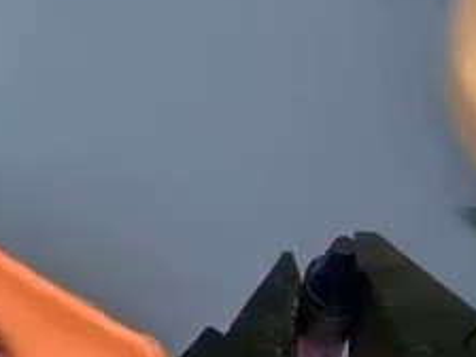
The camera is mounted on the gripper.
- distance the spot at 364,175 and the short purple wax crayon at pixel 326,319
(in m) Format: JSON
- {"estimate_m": 0.162}
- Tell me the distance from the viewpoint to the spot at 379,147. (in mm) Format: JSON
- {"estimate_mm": 251}
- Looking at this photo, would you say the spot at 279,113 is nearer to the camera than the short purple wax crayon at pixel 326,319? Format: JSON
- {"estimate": false}
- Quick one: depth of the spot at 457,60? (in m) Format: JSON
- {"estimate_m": 0.227}
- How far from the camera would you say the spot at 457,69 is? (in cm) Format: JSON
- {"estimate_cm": 22.7}
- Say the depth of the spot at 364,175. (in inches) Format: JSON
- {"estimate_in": 9.8}
